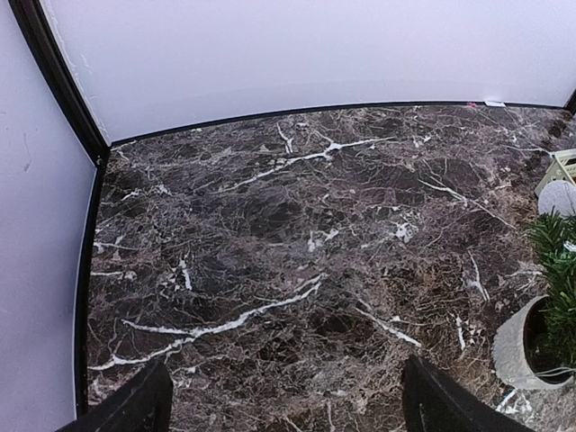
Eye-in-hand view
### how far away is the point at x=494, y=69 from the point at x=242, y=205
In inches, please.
Roughly 23.0 inches.

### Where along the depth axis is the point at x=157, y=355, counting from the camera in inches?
Looks like 11.3 inches.

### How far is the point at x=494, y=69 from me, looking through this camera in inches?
Estimated at 19.1 inches.

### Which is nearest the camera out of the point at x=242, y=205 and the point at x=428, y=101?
I'd say the point at x=242, y=205.

